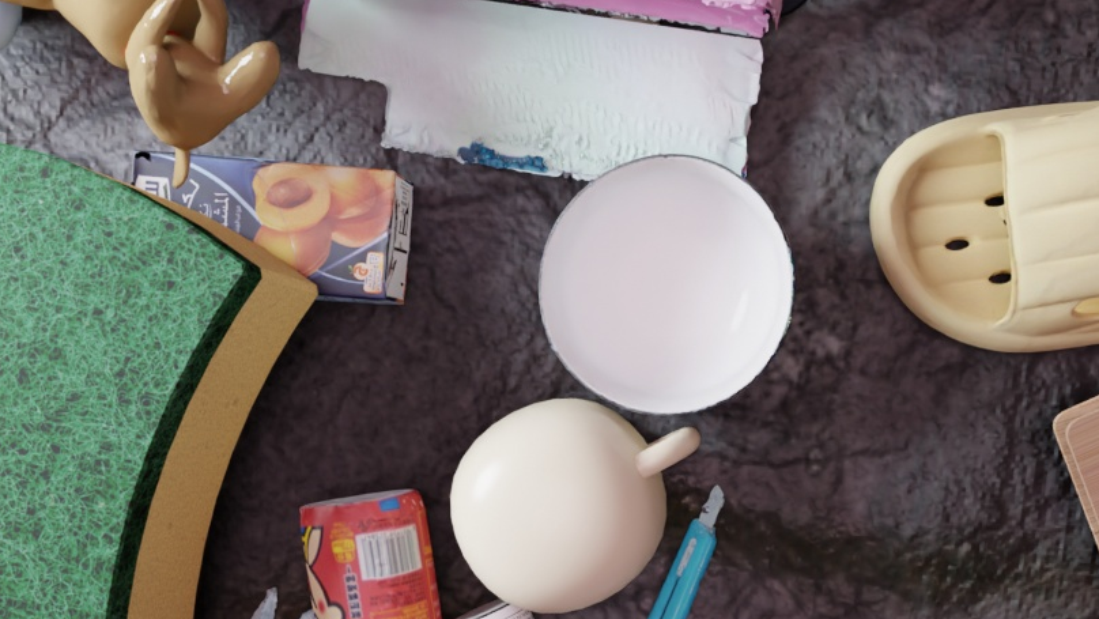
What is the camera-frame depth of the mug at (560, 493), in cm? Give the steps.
Edges: (449, 505), (667, 505)
True size across the view ≈ 9.9 cm
Size in the image = 667 - 449 = 218 px
Focal length ≈ 1250 px
Depth = focal length * true size / size in the image = 1250 * 9.9 / 218 = 56.8 cm
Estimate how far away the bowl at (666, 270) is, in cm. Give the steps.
Edges: (666, 155), (666, 414)
True size across the view ≈ 11.8 cm
Size in the image = 414 - 155 = 259 px
Depth = focal length * true size / size in the image = 1250 * 11.8 / 259 = 56.9 cm
